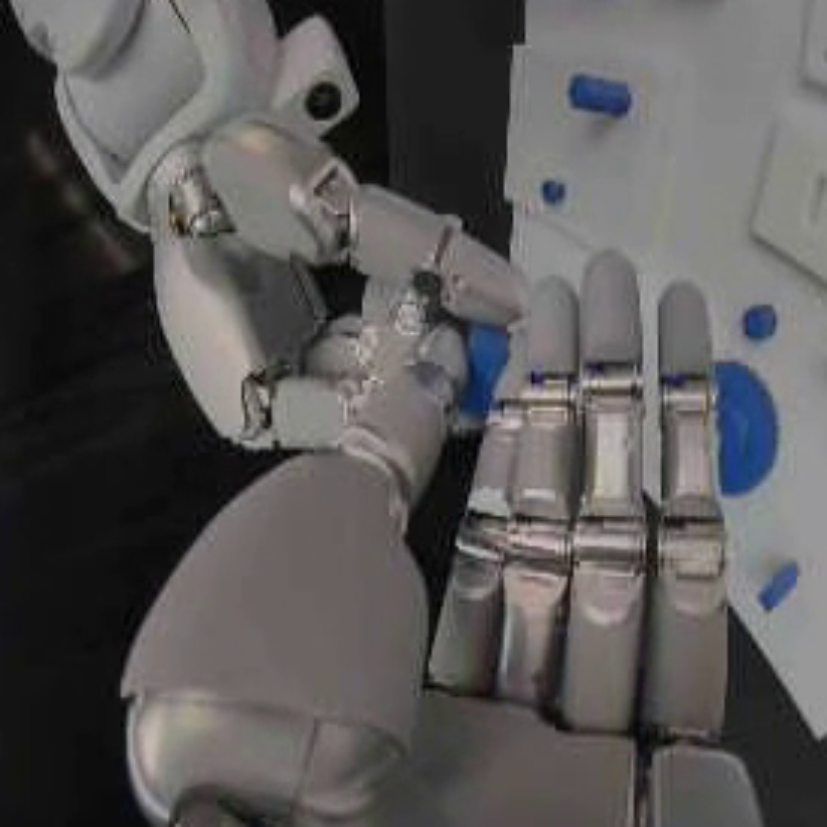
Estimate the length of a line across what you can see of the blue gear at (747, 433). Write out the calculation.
Actual span ~ 5.4 cm
Edges: (747, 366), (747, 493)
Span in the image = 493 - 366 = 127 px
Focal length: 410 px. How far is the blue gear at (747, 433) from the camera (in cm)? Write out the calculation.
Depth = focal length * actual span / span in the image = 410 * 5.4 / 127 = 17.4 cm
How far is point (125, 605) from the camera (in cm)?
66.5
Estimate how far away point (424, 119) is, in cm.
46.4
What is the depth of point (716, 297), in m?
0.180
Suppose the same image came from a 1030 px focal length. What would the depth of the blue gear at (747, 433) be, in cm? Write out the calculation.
Depth = focal length * actual span / span in the image = 1030 * 5.4 / 127 = 43.8 cm
